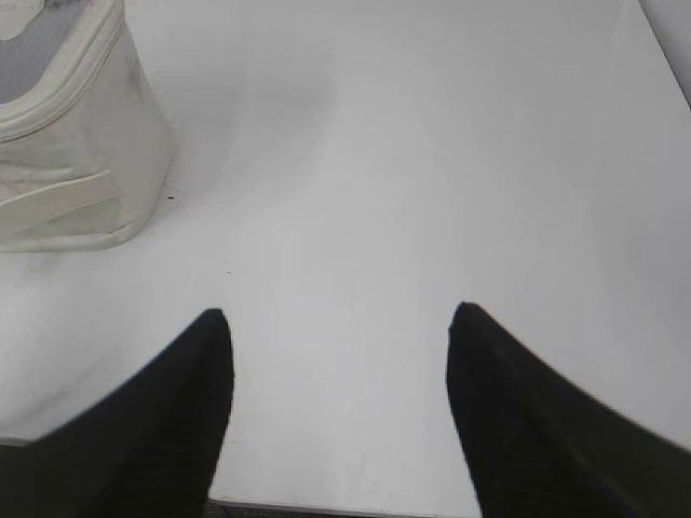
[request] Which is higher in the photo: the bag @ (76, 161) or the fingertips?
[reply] the bag @ (76, 161)
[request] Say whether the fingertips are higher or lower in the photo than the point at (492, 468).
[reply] higher
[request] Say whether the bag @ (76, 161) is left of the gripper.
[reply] yes
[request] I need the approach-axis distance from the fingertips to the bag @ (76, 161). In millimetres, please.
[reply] 214
